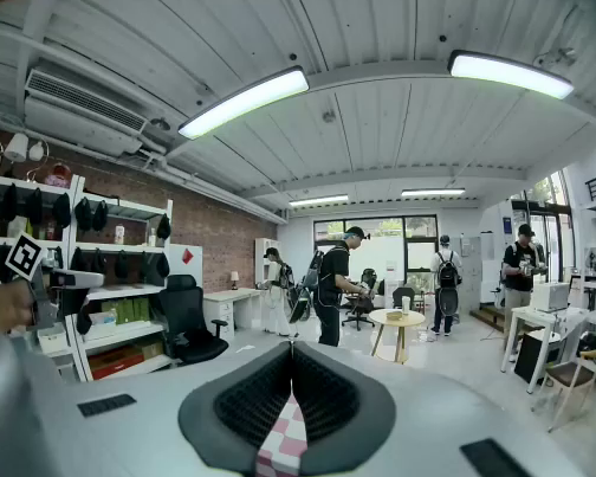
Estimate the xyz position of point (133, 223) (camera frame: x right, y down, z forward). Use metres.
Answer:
(-2.133, -0.247, 1.830)

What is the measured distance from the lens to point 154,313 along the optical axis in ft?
5.551

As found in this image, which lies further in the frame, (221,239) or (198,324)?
(221,239)

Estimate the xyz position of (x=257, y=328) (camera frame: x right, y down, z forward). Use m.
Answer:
(-0.810, 1.776, 3.226)

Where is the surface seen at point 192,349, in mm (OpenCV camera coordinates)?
(-1028, 1058, 1377)

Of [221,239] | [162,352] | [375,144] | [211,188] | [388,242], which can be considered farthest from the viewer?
[388,242]

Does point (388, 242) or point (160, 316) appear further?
point (388, 242)

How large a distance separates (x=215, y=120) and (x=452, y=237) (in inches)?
202.08

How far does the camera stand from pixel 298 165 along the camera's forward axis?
295.6cm

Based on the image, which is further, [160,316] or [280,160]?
[280,160]

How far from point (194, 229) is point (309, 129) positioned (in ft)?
7.772

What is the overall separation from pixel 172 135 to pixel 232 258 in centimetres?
254.3

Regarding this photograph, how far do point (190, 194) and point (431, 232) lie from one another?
227.40 inches

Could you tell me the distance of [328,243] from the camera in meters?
5.282

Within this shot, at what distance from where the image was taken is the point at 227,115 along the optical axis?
1313 mm

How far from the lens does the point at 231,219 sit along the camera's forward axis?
3.730 metres

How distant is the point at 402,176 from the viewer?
2777 mm

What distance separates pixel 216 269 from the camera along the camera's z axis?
3230 mm

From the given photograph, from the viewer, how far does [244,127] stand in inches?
77.90

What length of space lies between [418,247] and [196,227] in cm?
535.3

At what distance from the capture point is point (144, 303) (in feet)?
5.214

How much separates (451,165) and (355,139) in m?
1.901

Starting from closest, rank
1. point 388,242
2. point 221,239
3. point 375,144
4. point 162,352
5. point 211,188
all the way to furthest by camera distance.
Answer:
1. point 162,352
2. point 375,144
3. point 211,188
4. point 221,239
5. point 388,242
